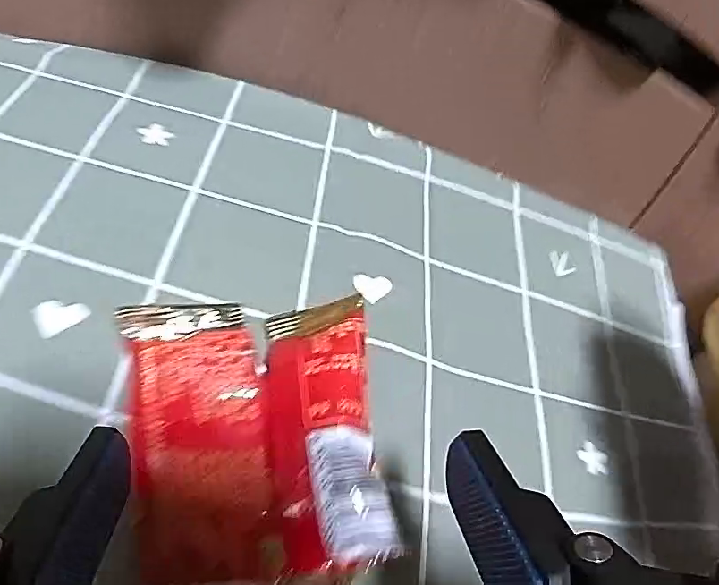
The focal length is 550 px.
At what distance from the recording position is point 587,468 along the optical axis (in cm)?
18.4

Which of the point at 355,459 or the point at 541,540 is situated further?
the point at 355,459

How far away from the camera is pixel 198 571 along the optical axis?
0.111m

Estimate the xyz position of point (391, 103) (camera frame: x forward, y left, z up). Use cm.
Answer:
(26.6, -1.8, 9.5)

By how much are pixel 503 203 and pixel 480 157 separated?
40 mm

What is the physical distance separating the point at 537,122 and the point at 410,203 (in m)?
0.095

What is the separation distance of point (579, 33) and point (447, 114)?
0.082 metres

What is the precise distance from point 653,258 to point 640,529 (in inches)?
6.62

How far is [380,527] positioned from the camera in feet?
0.400

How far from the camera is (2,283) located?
0.144m

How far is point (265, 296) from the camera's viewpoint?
0.180 m

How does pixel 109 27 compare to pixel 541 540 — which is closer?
pixel 541 540

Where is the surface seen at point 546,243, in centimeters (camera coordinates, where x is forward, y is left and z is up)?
(25.7, -9.2, 2.3)

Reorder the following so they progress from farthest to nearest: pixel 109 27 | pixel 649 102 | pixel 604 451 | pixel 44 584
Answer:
1. pixel 649 102
2. pixel 109 27
3. pixel 604 451
4. pixel 44 584

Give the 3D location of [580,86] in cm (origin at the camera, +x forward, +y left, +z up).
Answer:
(25.5, -11.7, 10.5)

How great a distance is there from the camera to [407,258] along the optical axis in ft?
0.709

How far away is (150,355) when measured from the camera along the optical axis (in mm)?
142

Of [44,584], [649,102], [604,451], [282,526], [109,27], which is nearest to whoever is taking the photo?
[44,584]

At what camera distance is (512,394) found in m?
0.193

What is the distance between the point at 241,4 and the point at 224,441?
0.199m

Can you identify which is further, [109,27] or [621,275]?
[621,275]

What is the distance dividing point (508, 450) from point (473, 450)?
0.080 m

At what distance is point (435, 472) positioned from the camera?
161 mm
